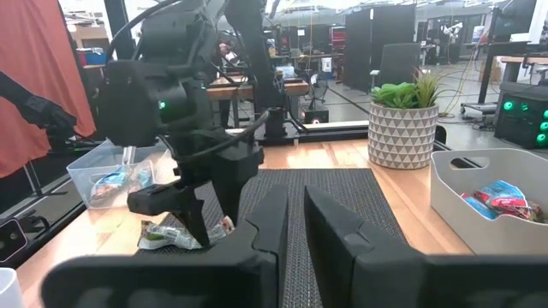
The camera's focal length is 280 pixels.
> From the tips of the fingers, how far is it to the pale grey opaque bin @ (507, 235)?
A: 0.289 meters
B: 0.649 meters
C: 0.433 meters
D: 0.973 meters
A
